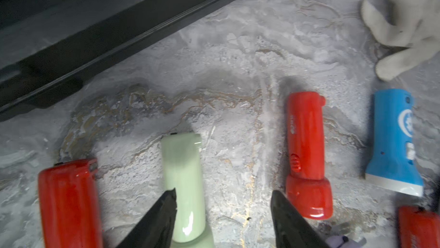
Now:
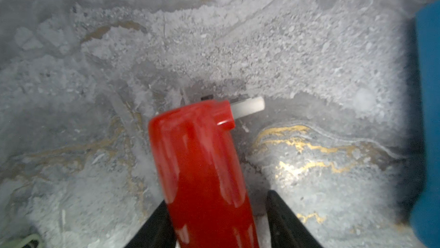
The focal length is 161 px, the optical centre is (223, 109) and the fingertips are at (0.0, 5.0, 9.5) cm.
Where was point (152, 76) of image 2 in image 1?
[281, 77]
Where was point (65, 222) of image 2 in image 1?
[212, 133]
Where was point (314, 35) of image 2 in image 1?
[343, 86]
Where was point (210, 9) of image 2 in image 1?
[310, 61]
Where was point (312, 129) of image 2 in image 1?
[336, 123]
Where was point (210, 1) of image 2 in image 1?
[311, 59]
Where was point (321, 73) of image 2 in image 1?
[343, 102]
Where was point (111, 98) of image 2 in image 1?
[260, 79]
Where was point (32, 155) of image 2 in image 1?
[210, 91]
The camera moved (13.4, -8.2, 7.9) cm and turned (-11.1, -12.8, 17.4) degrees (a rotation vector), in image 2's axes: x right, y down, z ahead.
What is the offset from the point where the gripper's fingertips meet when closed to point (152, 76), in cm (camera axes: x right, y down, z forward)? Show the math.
Match in image 1: (281, 77)
Lens distortion: small
With the camera's turn undone = (281, 77) rotated by (11.1, 12.8, -17.4) degrees = (311, 12)
Disparity in x = 311 − 152 = 159 px
Pixels from centre = 311 − 223 = 88 px
Depth = (focal length × move right − pixels from centre × move ahead) / disparity = (161 × 13.4 − 88 × 7.9) / 159 = (2157.4 − 695.2) / 159 = 1462.2 / 159 = 9.2 cm
Right of the camera ≈ -4.1 cm
Down from the camera ≈ -1.7 cm
From the fingertips = (right, down, depth) − fingertips = (-4.1, -1.7, 9.2) − (0.0, 5.0, 9.5) = (-4.1, -6.7, -0.3) cm
Between the fingers? no
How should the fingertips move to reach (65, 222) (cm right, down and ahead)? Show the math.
Match in image 1: (212, 133)
Lens distortion: small
With the camera's turn undone = (212, 133) rotated by (11.1, 12.8, -17.4) degrees = (251, 99)
Disparity in x = 251 − 65 = 186 px
Pixels from centre = 251 − 223 = 28 px
Depth = (focal length × move right − pixels from centre × move ahead) / disparity = (161 × 13.4 − 28 × 7.9) / 186 = (2157.4 − 221.2) / 186 = 1936.2 / 186 = 10.4 cm
Right of the camera ≈ -10.2 cm
Down from the camera ≈ 6.9 cm
From the fingertips = (right, down, depth) − fingertips = (-10.2, 6.9, 10.4) − (0.0, 5.0, 9.5) = (-10.2, 1.9, 0.9) cm
Between the fingers? no
